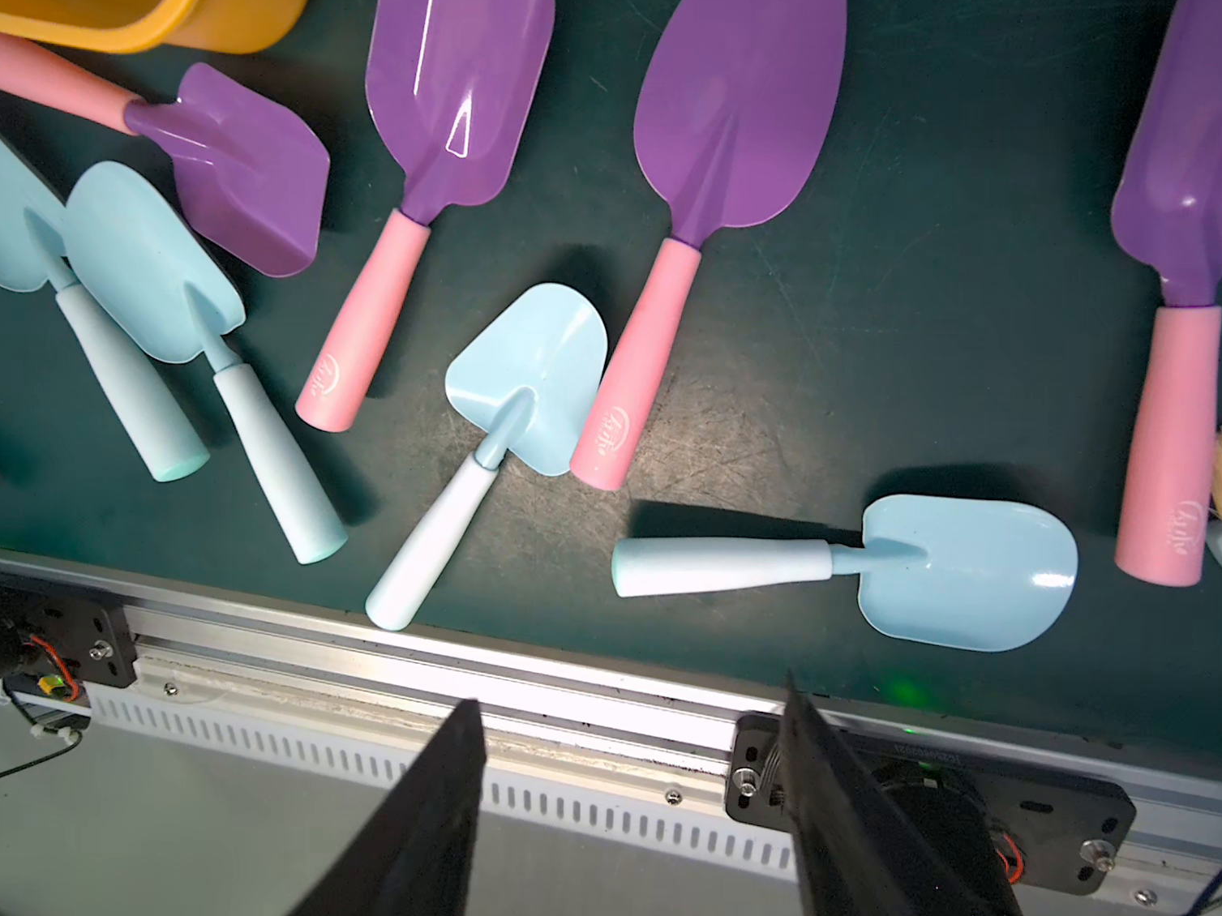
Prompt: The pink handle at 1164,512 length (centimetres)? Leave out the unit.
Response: 9.9

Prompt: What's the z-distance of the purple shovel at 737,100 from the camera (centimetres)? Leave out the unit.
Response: 20.9

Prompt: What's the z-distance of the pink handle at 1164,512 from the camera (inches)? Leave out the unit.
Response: 8.3

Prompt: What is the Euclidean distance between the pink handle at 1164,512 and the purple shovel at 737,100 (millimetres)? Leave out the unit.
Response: 221

